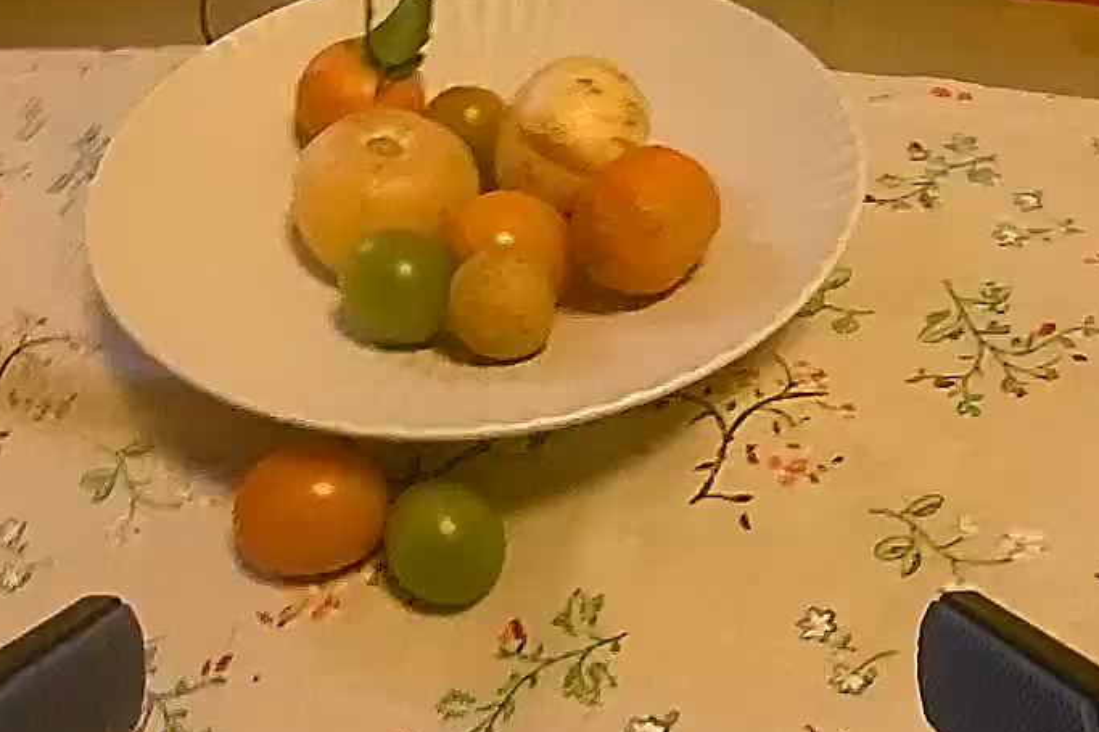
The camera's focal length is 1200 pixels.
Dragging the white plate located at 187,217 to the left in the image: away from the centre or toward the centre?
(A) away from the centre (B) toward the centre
A
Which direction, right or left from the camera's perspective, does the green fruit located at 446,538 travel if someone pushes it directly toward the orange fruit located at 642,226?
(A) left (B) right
B
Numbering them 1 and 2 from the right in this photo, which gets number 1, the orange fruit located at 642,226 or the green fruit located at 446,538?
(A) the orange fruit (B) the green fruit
A
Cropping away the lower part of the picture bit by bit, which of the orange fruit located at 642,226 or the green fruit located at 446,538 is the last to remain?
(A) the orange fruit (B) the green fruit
A
